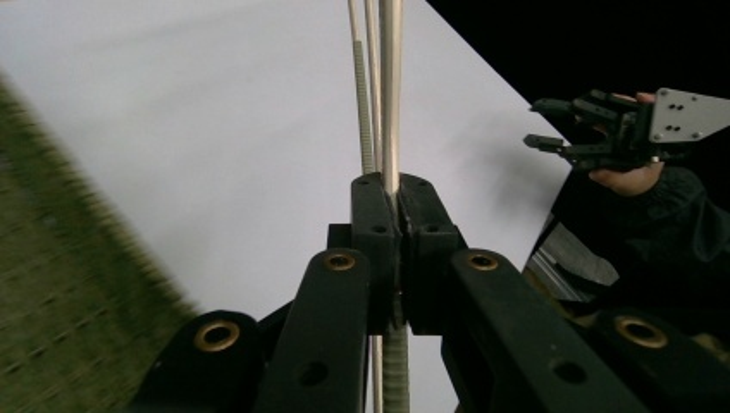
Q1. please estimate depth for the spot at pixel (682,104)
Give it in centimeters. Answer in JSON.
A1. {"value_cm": 36.1}

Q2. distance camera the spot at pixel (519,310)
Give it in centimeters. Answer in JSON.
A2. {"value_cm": 6.3}

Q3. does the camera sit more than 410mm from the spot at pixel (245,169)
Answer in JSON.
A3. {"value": false}

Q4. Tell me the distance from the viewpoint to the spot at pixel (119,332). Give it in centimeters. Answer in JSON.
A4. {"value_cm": 22.6}

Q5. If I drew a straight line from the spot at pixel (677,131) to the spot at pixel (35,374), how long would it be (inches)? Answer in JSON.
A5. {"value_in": 21.1}

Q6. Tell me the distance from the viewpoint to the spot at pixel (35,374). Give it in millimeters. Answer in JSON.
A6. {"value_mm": 201}

